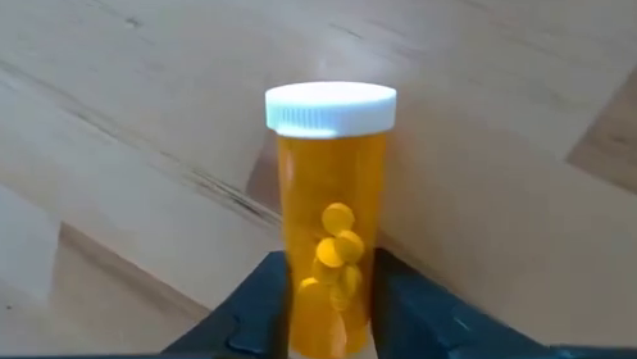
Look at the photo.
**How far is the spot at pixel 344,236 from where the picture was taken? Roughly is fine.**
About 9 centimeters from the camera.

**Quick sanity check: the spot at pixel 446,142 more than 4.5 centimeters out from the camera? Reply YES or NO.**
YES

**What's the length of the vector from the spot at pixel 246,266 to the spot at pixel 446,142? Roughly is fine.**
Just about 6 centimeters.

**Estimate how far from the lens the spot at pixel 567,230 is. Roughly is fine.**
Depth: 9 centimeters.

